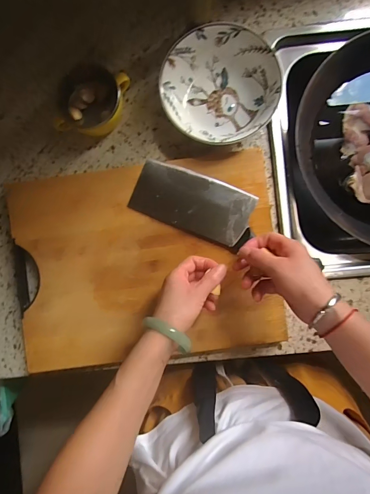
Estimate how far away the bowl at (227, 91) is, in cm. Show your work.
Opposite edges: (157, 83), (282, 83)
Actual size ≈ 18.8 cm
Size in the image = 282 - 157 = 125 px
Focal length ≈ 320 px
Depth = focal length · actual size / size in the image = 320 · 18.8 / 125 = 48.1 cm
